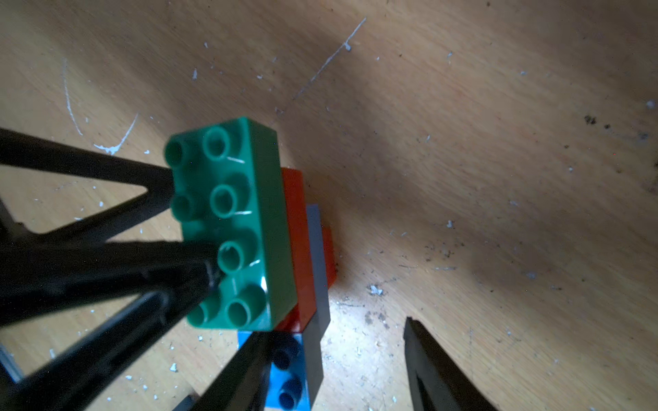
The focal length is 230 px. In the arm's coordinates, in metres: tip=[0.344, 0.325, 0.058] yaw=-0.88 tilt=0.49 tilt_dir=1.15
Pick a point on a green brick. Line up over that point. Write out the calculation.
Green brick: at (232, 220)
Spot straight below the gripper: (351, 289)
Error right in the image ~ -0.026 m
Error up in the image ~ 0.047 m
Image right, in the arm's axes = (cos(yaw), sin(yaw)) = (cos(-0.88), sin(-0.88)) = (0.637, -0.771)
Image up, in the arm's axes = (-sin(yaw), cos(yaw)) = (0.771, 0.637)
Move = error right * image right + error up * image up = -0.026 * (0.637, -0.771) + 0.047 * (0.771, 0.637) = (0.020, 0.050) m
New position = tip + move = (0.344, 0.325) + (0.020, 0.050) = (0.364, 0.375) m
Distance to move = sqrt(0.020**2 + 0.050**2) = 0.054 m
Lined up to begin with (within 0.02 m)? 0.054 >= 0.02, so no
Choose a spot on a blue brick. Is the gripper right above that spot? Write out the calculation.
Blue brick: at (290, 358)
Spot straight below the gripper: (351, 289)
Error right in the image ~ -0.014 m
Error up in the image ~ -0.003 m
Image right, in the arm's axes = (cos(yaw), sin(yaw)) = (cos(-0.88), sin(-0.88)) = (0.637, -0.771)
Image up, in the arm's axes = (-sin(yaw), cos(yaw)) = (0.771, 0.637)
Move = error right * image right + error up * image up = -0.014 * (0.637, -0.771) + (-0.003) * (0.771, 0.637) = (-0.011, 0.009) m
New position = tip + move = (0.344, 0.325) + (-0.011, 0.009) = (0.333, 0.334) m
Distance to move = sqrt((-0.011)**2 + 0.009**2) = 0.014 m
Lined up (within 0.02 m)? 0.014 < 0.02, so yes
